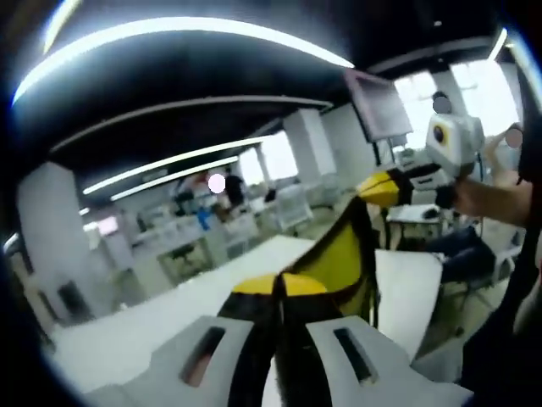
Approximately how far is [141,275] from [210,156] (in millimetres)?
4167

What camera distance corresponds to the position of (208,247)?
2.424 meters

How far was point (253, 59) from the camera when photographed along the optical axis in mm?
2202

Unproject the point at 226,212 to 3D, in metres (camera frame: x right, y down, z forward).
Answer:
(-0.790, 0.215, 2.706)

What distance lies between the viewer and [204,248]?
279.7cm

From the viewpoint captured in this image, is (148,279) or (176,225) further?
(176,225)

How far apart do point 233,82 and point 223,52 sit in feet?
2.459

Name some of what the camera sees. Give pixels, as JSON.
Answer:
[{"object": "white table", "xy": [127, 339]}, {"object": "garment", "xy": [339, 259]}]

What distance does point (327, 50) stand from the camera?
1.712 meters

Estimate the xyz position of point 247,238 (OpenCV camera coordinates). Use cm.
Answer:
(-44.8, 59.9, 262.5)

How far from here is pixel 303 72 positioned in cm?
291.6

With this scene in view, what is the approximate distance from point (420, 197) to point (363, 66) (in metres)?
3.992

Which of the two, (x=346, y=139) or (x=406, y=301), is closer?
(x=406, y=301)

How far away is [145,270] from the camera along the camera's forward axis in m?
1.708

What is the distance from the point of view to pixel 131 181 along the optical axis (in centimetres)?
416.0

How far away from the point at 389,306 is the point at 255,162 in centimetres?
549.6

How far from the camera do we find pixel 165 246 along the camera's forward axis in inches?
80.76

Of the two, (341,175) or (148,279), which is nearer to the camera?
(148,279)
